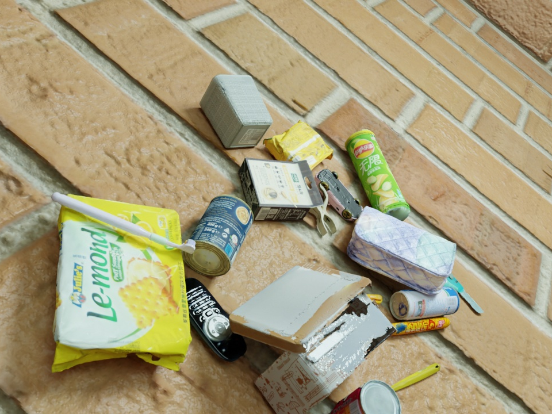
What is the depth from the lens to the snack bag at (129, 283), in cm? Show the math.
Edges: (58, 193), (58, 372)
True size across the view: about 23.3 cm
Apparent size = 372 - 193 = 179 px
Focal length: about 530 px
Distance from the camera = focal length * true size / apparent size = 530 * 23.3 / 179 = 69.0 cm
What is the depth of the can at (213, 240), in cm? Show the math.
Edges: (238, 197), (201, 274)
True size across the view: about 13.0 cm
Apparent size = sqrt((238 - 201)^2 + (274 - 197)^2) = 85 px
Distance from the camera = focal length * true size / apparent size = 530 * 13.0 / 85 = 81.1 cm
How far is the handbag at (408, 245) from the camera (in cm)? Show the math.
Edges: (352, 231), (450, 273)
True size across the view: about 19.8 cm
Apparent size = sqrt((450 - 352)^2 + (273 - 231)^2) = 107 px
Distance from the camera = focal length * true size / apparent size = 530 * 19.8 / 107 = 98.1 cm
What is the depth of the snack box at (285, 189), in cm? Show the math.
Edges: (242, 189), (319, 189)
True size across the view: about 14.0 cm
Apparent size = 319 - 242 = 77 px
Distance from the camera = focal length * true size / apparent size = 530 * 14.0 / 77 = 96.4 cm
